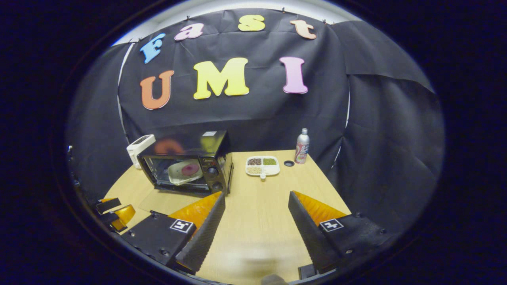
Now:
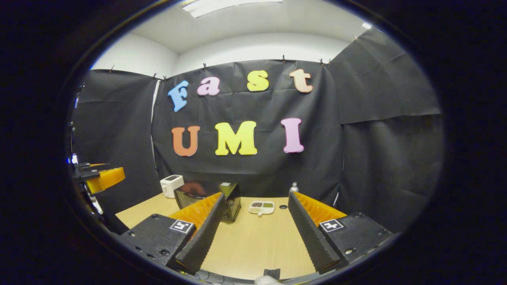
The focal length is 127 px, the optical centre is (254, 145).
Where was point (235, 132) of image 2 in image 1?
[220, 70]
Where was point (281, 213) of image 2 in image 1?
[289, 173]
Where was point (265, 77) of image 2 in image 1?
[261, 20]
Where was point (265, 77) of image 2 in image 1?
[262, 20]
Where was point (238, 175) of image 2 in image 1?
[224, 122]
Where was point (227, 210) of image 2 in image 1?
[218, 176]
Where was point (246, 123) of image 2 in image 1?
[234, 59]
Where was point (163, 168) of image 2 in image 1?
[133, 131]
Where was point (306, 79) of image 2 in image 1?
[309, 29]
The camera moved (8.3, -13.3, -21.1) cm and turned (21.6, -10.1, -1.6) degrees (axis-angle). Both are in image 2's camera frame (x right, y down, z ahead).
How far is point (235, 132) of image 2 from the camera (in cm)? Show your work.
Same point in image 1: (220, 70)
Lens distortion: too large to triangulate
Estimated depth: about 102.1 cm
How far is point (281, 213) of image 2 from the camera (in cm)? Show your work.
Same point in image 1: (289, 173)
Lens distortion: too large to triangulate
Estimated depth: about 63.5 cm
